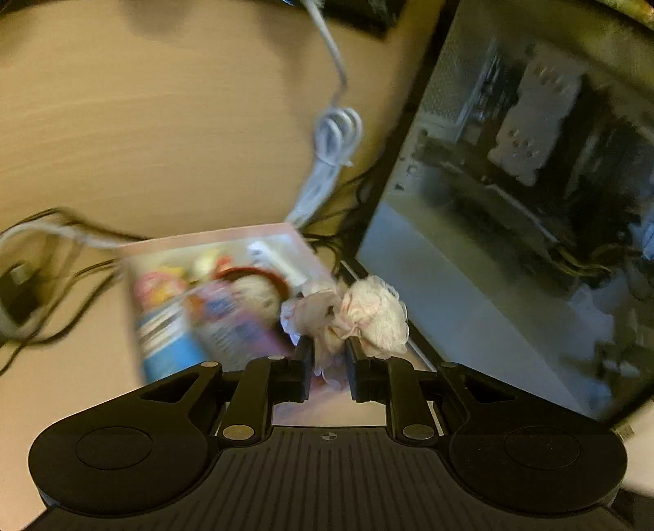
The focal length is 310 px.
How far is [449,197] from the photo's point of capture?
0.867 ft

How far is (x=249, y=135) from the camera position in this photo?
27.4 centimetres

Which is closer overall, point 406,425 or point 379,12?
point 406,425

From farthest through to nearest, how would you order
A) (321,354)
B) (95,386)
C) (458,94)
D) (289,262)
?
(289,262), (458,94), (95,386), (321,354)

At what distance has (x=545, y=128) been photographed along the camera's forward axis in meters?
0.179

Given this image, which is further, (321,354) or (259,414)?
(321,354)

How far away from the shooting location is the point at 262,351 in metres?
0.211

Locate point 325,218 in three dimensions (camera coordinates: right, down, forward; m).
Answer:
(-0.010, -0.073, 0.393)

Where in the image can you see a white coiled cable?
[331, 163]

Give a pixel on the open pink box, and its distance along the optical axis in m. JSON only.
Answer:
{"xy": [213, 245], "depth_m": 0.279}

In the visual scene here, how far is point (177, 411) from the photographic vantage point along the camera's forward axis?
0.207ft

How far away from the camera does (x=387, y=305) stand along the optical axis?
0.513 feet

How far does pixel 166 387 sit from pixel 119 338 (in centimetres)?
22.1

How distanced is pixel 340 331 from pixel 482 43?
26.9 cm

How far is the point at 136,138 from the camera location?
0.209 meters

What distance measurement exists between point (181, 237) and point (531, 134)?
319 millimetres

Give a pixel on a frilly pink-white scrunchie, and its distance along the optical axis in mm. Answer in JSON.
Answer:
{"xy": [360, 317], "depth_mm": 150}

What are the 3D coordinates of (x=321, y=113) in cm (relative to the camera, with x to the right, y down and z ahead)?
(-1.3, -17.2, 29.7)

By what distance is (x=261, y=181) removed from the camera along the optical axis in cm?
32.0

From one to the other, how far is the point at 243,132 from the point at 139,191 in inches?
4.55

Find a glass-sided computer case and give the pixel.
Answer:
(531, 204)
